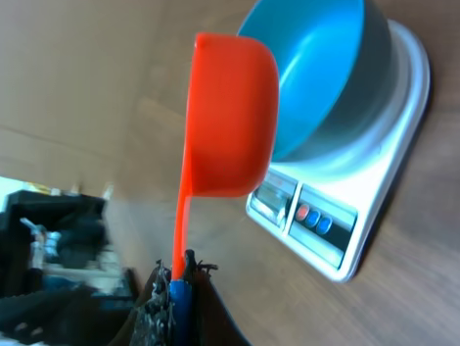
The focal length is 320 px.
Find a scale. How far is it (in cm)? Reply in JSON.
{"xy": [316, 199], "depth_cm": 29.4}
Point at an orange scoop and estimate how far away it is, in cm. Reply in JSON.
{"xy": [234, 77], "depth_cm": 10.0}
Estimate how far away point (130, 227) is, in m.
0.809
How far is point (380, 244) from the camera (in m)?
0.254
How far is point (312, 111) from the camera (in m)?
0.296
